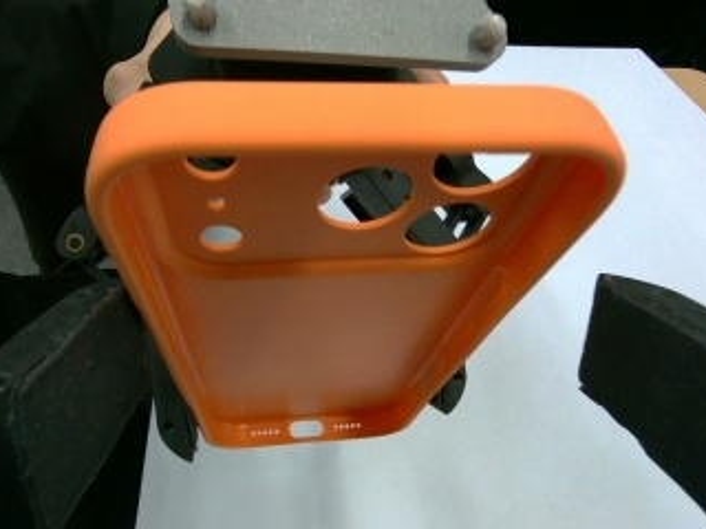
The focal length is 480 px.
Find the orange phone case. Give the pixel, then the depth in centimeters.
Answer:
(338, 320), 9.7 centimeters

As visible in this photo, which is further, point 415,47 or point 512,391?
point 512,391

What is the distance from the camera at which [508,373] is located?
0.925 ft

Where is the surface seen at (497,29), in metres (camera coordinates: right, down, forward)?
(0.024, -0.039, 0.080)

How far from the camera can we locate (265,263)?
90 mm

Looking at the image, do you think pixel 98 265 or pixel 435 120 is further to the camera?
pixel 98 265

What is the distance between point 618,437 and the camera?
10.43 inches

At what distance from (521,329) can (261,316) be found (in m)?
0.244

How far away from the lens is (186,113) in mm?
55

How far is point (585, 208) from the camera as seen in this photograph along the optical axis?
0.064m

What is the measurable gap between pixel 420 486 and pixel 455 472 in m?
0.020

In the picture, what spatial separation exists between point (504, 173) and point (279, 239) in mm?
357

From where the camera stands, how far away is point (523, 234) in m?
0.079

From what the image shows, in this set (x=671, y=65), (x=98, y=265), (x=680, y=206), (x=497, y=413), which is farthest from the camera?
(x=671, y=65)

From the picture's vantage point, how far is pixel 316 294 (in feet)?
0.289

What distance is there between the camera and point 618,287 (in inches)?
3.85

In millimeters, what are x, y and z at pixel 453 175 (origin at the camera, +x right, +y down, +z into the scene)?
(30, -27, 148)
